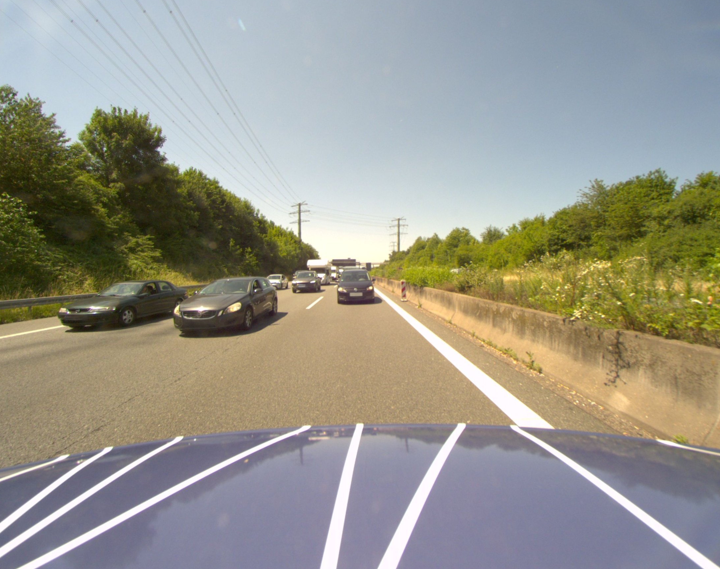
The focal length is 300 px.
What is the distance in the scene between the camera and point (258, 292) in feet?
32.0

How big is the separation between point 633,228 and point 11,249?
48.4 m

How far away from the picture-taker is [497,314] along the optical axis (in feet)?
19.2

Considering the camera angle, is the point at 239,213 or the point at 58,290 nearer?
the point at 58,290

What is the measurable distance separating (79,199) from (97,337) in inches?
848

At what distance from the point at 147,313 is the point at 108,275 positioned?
1380 cm

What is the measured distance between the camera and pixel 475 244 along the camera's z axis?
238 feet

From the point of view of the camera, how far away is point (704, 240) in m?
21.6

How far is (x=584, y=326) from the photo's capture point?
363 cm

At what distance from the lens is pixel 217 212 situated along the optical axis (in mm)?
47170

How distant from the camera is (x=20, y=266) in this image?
1492 centimetres

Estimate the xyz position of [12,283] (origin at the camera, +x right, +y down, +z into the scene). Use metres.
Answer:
(-16.72, -0.06, 14.50)

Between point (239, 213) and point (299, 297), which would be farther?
point (239, 213)

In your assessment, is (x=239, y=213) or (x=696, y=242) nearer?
(x=696, y=242)

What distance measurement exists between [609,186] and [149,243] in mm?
49088

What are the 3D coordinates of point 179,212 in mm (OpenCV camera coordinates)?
(-21113, -8466, 34933)

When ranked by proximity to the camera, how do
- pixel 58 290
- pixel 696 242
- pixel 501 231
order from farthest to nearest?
pixel 501 231 → pixel 696 242 → pixel 58 290

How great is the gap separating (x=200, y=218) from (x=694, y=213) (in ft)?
171

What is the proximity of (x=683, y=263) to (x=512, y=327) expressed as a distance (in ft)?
92.3

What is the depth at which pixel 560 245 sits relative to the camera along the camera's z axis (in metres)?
38.8

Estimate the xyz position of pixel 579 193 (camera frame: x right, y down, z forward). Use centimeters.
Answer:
(2690, -1119, 3646)

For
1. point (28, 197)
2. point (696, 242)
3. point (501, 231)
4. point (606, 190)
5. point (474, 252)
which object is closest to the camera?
point (28, 197)

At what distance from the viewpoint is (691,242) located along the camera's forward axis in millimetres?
22661
